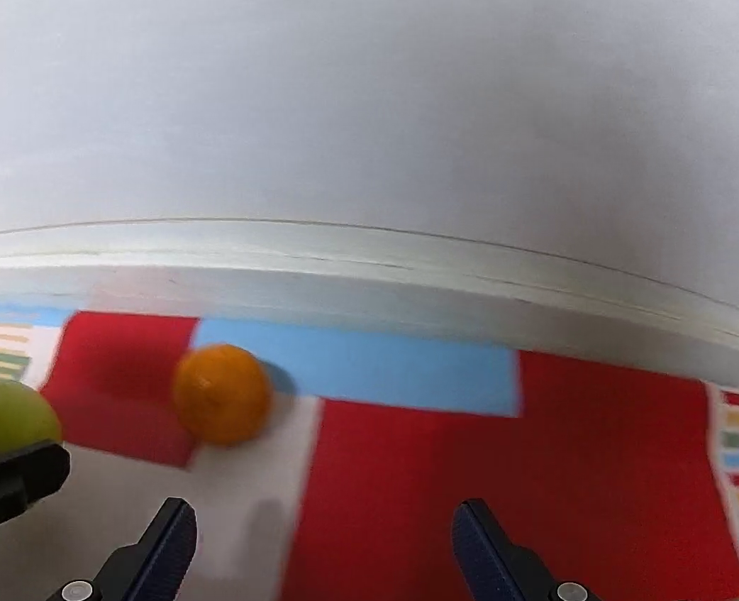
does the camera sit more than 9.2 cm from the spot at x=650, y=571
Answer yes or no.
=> yes
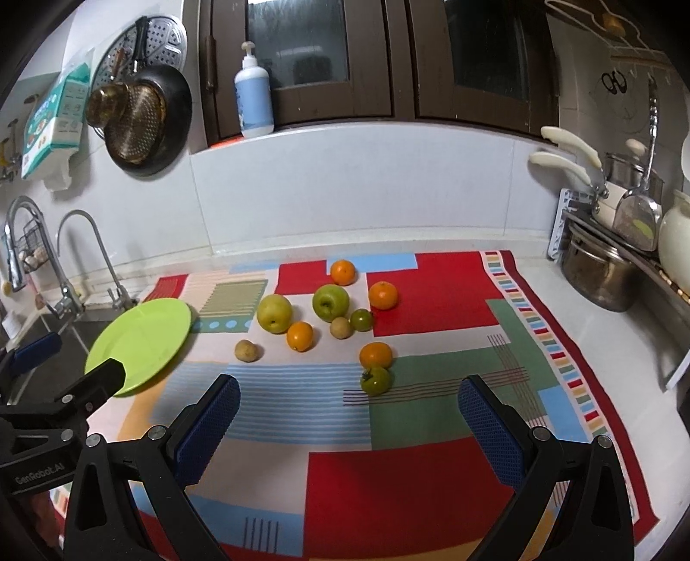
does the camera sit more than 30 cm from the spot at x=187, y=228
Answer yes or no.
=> yes
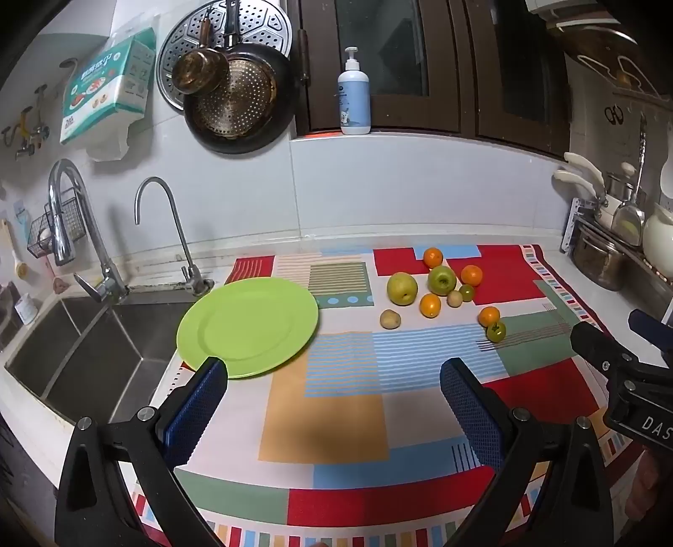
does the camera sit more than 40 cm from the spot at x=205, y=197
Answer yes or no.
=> yes
